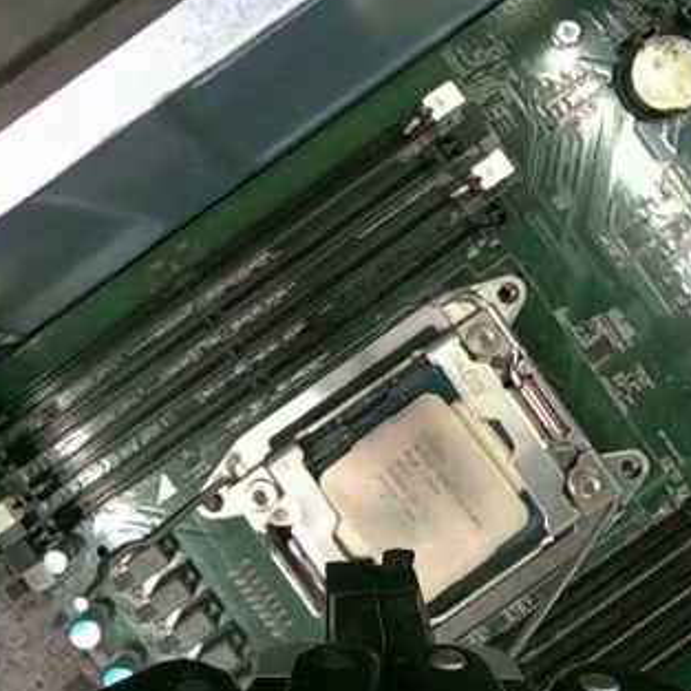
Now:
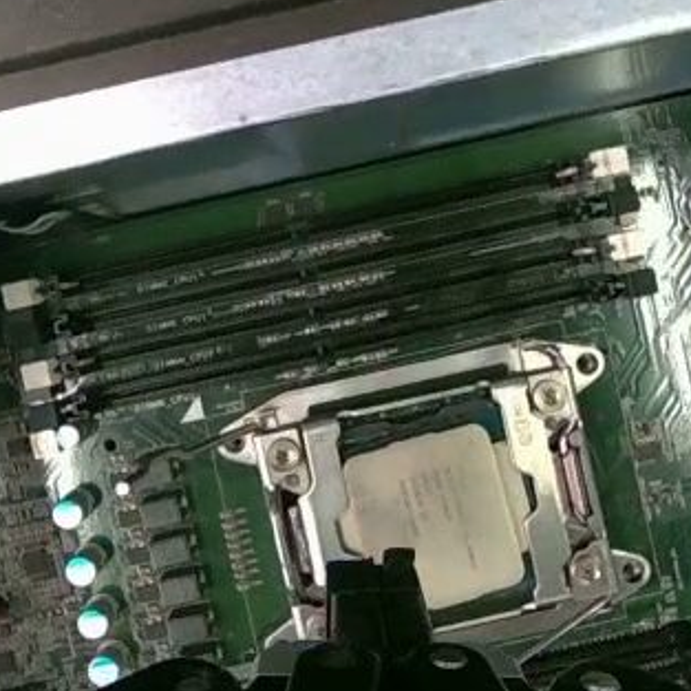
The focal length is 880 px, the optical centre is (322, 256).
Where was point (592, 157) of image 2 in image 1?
[426, 102]
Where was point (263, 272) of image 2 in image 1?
[174, 334]
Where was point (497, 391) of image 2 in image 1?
[434, 354]
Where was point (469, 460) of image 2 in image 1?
[433, 429]
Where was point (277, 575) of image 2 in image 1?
[301, 608]
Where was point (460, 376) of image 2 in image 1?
[394, 354]
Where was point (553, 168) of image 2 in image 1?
[399, 126]
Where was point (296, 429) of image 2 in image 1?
[263, 466]
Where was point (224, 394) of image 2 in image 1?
[185, 461]
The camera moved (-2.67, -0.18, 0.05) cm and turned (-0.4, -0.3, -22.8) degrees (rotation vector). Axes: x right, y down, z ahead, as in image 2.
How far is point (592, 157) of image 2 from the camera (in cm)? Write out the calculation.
Match in image 1: (426, 102)
Lens distortion: small
Without the rotation = (426, 102) rotated by (0.4, 0.3, 22.8) degrees = (484, 149)
Disparity in x = 484 - 592 = -108 px
Pixels from centre = 484 - 322 = 162 px
Depth = (focal length * move right - pixels from centre * move ahead) / disparity = (880 * (-2.67) - 162 * 0.05) / (-108) = (-2349.6 - 8.1) / (-108) = -2357.7 / (-108) = 21.8 cm
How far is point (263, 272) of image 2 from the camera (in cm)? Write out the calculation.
Match in image 1: (174, 334)
Lens distortion: small
Without the rotation = (174, 334) rotated by (0.4, 0.3, 22.8) degrees = (161, 265)
Disparity in x = 161 - 263 = -102 px
Pixels from centre = 161 - 322 = -161 px
Depth = (focal length * move right - pixels from centre * move ahead) / disparity = (880 * (-2.67) - (-161) * 0.05) / (-102) = (-2349.6 - (-8.05)) / (-102) = -2341.55 / (-102) = 23.0 cm
